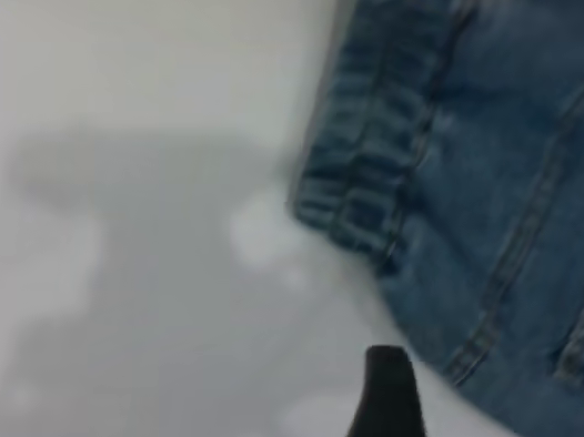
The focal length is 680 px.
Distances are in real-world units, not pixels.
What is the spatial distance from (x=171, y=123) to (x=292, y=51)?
0.056 m

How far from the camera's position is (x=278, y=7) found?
27.2 cm

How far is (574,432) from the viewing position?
0.298 metres

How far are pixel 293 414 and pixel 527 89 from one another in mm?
165

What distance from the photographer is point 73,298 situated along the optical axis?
0.257 meters

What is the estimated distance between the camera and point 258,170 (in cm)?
27.1

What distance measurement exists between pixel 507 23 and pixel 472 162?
0.182ft

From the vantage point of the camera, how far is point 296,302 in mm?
275

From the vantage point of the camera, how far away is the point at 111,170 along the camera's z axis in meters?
0.260

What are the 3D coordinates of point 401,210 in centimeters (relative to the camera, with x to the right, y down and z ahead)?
(4.3, -0.3, 26.6)

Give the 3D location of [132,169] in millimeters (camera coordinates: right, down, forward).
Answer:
(-60, -19, 261)

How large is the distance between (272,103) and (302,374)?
4.34 inches

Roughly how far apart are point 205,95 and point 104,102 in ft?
0.123

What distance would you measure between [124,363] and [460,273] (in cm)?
13.8

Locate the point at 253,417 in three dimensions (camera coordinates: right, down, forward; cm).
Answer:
(-1.5, 8.0, 27.2)

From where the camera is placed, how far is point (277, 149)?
273 mm

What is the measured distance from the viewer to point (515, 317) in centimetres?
28.6

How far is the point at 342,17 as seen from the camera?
278 mm
